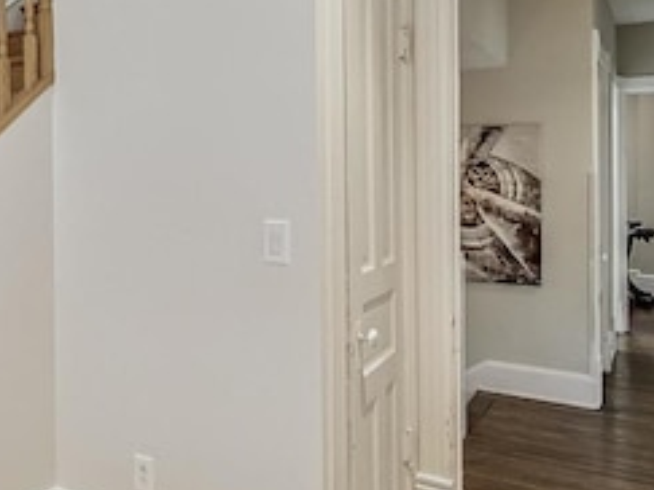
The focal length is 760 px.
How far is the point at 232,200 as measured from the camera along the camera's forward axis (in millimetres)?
2275

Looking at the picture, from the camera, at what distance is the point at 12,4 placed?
348cm

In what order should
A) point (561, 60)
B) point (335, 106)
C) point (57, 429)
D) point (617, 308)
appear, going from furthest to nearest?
point (617, 308) → point (561, 60) → point (57, 429) → point (335, 106)

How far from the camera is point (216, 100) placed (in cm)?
227

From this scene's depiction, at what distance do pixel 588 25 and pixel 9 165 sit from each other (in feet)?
12.3

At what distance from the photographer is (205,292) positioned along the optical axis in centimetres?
234

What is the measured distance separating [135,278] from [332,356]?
71 cm

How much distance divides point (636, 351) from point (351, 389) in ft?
17.0

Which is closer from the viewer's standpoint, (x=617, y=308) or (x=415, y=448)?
(x=415, y=448)

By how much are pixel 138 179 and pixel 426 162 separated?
41.7 inches

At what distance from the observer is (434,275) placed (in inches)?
114

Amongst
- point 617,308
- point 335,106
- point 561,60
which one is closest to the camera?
point 335,106

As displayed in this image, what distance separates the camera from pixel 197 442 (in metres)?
2.39

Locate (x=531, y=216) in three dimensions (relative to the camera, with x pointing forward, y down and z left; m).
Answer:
(5.12, -0.19, -1.19)

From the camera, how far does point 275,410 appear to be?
7.41ft

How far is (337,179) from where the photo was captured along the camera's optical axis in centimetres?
221

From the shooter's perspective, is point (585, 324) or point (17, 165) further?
point (585, 324)

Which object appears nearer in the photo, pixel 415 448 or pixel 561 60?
pixel 415 448

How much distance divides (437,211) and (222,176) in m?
0.92

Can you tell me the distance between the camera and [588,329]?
16.5 feet

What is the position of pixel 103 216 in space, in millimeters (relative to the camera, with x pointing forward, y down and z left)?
(2498, -97, 769)

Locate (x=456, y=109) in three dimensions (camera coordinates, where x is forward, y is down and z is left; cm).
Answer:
(287, -49, -43)

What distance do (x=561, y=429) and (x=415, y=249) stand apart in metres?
2.13
